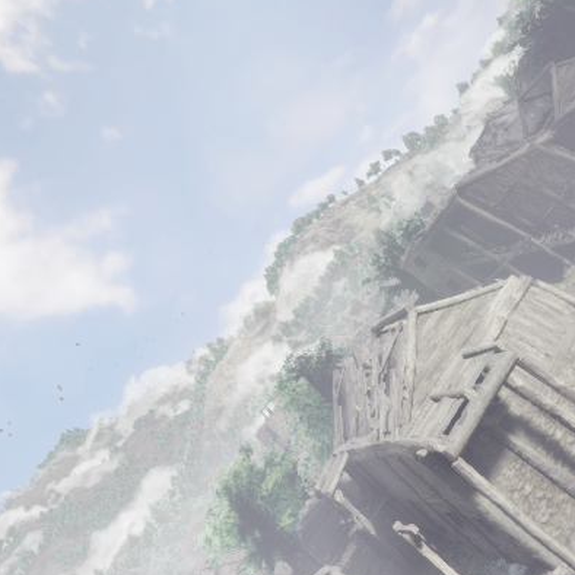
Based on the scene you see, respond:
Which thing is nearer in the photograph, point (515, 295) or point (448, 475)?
point (448, 475)

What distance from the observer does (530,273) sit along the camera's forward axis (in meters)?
36.3

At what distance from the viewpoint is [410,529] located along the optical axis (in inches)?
582

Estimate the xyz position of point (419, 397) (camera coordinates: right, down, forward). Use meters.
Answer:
(5.08, 4.30, 19.57)

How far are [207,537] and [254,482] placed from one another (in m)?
5.30

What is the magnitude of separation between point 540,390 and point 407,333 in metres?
5.28

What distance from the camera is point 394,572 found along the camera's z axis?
86.4ft

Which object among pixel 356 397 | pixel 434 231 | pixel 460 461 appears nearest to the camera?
pixel 460 461

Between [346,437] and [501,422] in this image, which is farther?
[346,437]

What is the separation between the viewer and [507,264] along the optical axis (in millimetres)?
34771

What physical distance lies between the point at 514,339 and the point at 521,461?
4.79m

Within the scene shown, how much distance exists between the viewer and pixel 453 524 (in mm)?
21984

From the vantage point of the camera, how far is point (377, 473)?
85.0 ft

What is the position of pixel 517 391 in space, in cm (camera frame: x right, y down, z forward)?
(874, 398, 1966)

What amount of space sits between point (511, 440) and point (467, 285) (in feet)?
64.5

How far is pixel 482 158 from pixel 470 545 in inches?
1686

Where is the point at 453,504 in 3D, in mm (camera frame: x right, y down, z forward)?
(6408, 8542, 20020)

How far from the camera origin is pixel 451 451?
16.5m

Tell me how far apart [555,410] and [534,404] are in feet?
2.14

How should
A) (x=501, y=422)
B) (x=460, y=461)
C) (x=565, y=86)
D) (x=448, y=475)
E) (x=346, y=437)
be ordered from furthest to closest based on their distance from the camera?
(x=565, y=86) > (x=346, y=437) > (x=501, y=422) > (x=448, y=475) > (x=460, y=461)

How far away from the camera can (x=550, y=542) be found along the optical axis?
51.3 feet

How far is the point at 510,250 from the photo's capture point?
119ft

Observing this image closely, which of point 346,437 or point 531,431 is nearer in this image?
point 531,431
